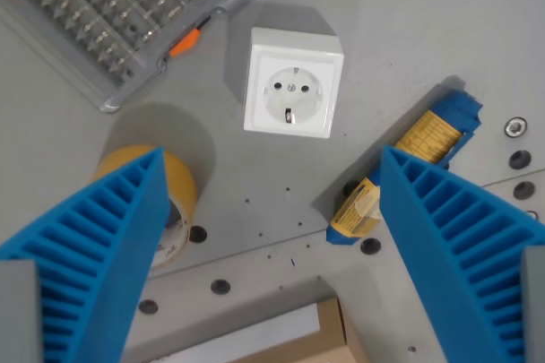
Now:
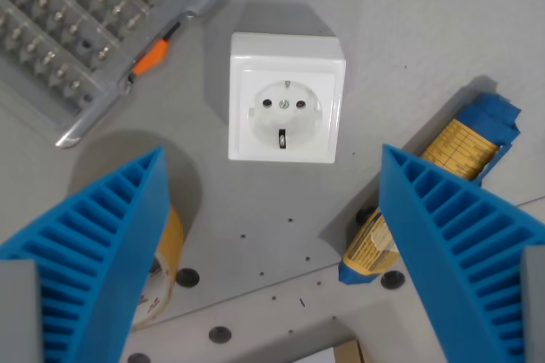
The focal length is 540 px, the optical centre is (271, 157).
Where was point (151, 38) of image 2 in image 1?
[187, 27]
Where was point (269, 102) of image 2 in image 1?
[279, 85]
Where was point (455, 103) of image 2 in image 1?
[431, 97]
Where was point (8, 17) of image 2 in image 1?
[71, 1]
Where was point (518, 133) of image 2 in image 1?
[479, 123]
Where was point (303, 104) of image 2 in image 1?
[307, 88]
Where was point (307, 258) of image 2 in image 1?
[300, 223]
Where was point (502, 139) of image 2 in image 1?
[466, 128]
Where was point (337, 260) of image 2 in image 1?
[325, 226]
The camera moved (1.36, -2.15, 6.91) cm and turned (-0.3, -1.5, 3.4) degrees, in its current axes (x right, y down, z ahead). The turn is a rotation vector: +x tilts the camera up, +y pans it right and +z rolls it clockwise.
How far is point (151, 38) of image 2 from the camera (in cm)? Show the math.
Match in image 1: (187, 27)
Lens distortion: small
Without the rotation = (187, 27) rotated by (0.3, 1.5, -3.4) degrees = (194, 29)
Disparity in x = 194 - 151 = 43 px
Pixels from centre = 194 - 271 = -77 px
Depth = (focal length * move right - pixels from centre * move ahead) / disparity = (540 * 1.36 - (-77) * 6.91) / 43 = (734.4 - (-532.07)) / 43 = 1266.47 / 43 = 29.5 cm
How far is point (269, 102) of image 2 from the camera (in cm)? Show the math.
Match in image 1: (279, 85)
Lens distortion: small
Without the rotation = (279, 85) rotated by (0.3, 1.5, -3.4) degrees = (289, 81)
Disparity in y = 81 - 102 = -21 px
Pixels from centre = 81 - 157 = -76 px
Depth = (focal length * move down - pixels from centre * move ahead) / disparity = (540 * (-2.15) - (-76) * 6.91) / (-21) = (-1161 - (-525.16)) / (-21) = -635.84 / (-21) = 30.3 cm
